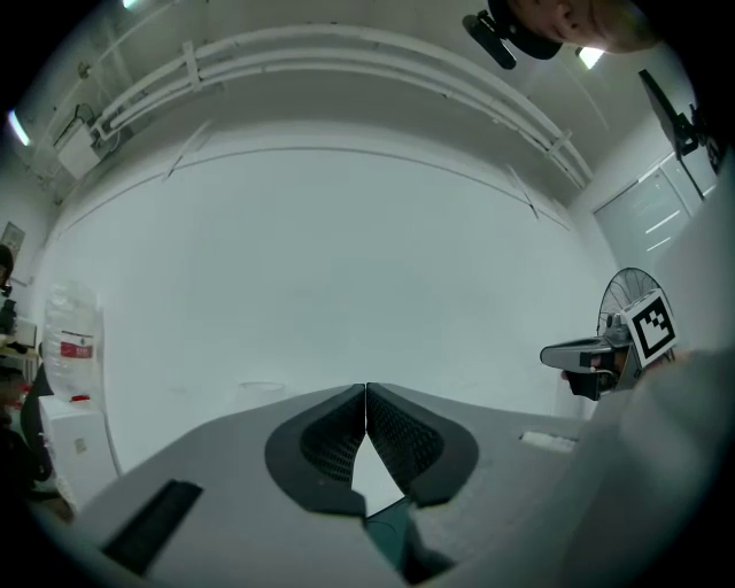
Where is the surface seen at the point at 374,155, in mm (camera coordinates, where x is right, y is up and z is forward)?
(39, 754, 798)

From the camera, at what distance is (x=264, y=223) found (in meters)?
0.56

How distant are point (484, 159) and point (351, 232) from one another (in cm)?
155.3

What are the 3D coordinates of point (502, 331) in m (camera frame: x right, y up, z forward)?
(0.536, -0.151, 0.581)

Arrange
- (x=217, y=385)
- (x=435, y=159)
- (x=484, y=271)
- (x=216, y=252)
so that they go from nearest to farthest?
1. (x=217, y=385)
2. (x=216, y=252)
3. (x=484, y=271)
4. (x=435, y=159)

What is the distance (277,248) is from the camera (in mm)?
539

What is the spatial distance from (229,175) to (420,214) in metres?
0.94

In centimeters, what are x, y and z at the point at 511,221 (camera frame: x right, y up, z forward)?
(89.2, 45.2, 84.7)

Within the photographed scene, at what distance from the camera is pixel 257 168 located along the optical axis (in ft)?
2.13

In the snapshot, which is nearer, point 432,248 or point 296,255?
point 296,255

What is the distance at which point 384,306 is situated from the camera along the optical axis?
0.54 metres

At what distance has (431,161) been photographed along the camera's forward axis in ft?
2.89

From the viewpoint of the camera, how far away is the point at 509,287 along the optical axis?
659 mm

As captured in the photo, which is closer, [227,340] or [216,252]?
[227,340]

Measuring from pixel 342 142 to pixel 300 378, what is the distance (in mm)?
1156

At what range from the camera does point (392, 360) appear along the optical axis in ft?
1.60

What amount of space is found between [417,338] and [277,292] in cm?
45.5

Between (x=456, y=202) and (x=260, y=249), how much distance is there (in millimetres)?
918

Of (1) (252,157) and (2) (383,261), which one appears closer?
(2) (383,261)

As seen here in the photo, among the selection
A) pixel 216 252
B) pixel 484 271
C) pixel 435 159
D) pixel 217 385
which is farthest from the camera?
pixel 435 159

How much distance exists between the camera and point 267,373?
0.42 metres

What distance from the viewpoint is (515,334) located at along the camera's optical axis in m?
0.59

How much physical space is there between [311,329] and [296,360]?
9.7cm
